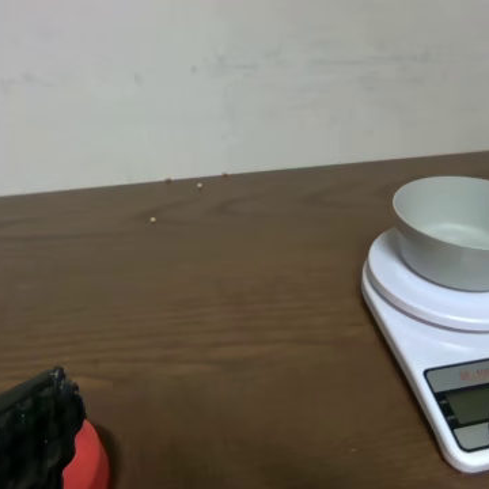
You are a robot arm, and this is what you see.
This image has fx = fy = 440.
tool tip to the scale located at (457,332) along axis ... 180mm
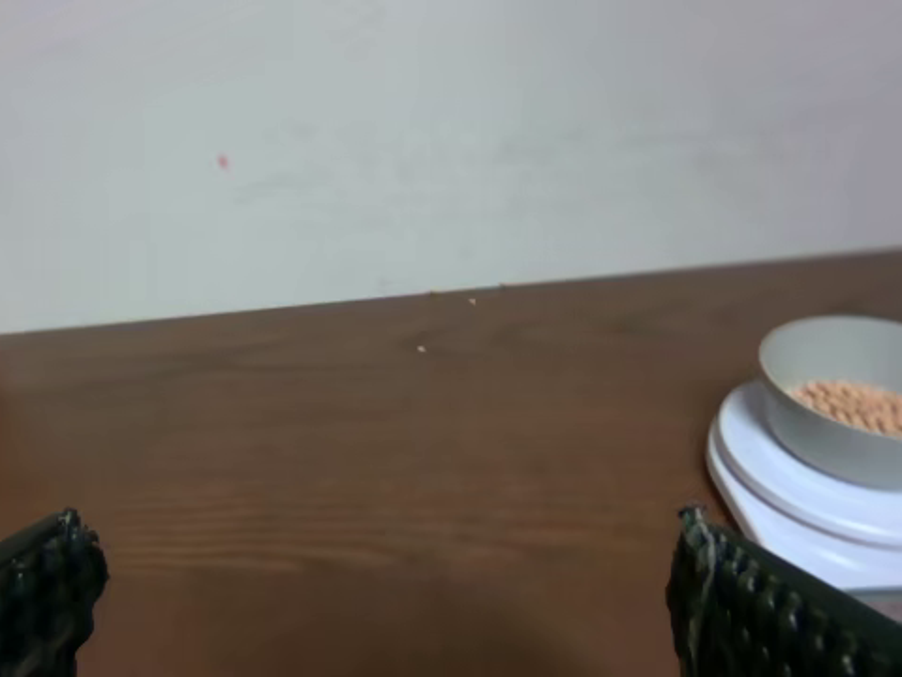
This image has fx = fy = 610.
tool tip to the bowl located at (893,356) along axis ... 258mm
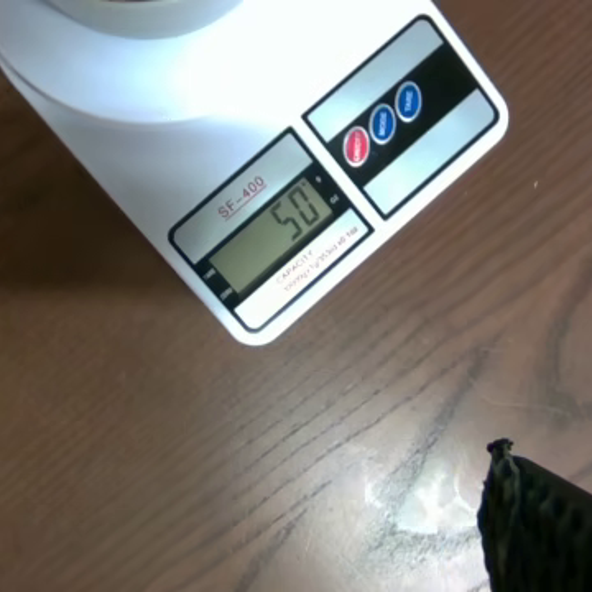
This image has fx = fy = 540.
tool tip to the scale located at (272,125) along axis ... 153mm
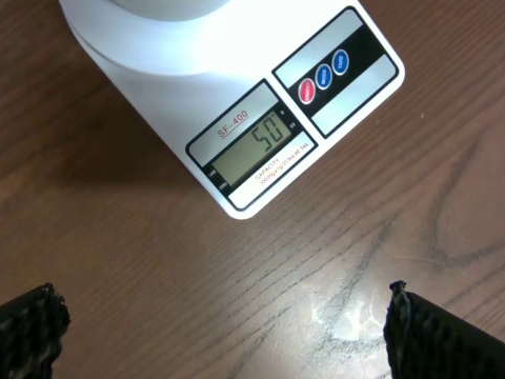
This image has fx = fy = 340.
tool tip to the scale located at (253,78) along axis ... 152mm
